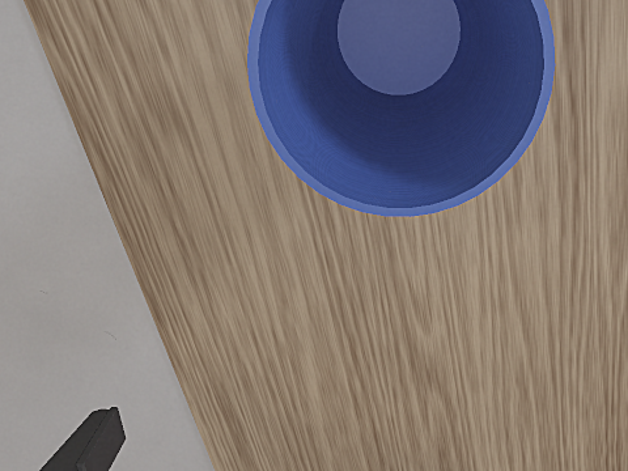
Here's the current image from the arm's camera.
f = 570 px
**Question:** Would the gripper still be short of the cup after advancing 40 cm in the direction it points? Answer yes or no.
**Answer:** No

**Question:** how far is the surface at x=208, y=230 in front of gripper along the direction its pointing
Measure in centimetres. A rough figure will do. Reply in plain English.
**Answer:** 18 cm more.

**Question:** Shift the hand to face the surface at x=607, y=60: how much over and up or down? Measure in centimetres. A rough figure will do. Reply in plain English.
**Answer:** I'd say 10 cm right and 4 cm up.

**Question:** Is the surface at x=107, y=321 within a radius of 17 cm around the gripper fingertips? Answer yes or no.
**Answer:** No

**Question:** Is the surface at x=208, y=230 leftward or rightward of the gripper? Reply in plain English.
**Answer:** Left for the surface at x=208, y=230.

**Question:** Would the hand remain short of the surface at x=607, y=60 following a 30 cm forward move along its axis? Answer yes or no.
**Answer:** No

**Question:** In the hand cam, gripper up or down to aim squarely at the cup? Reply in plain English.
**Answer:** Go up to aim at the cup.

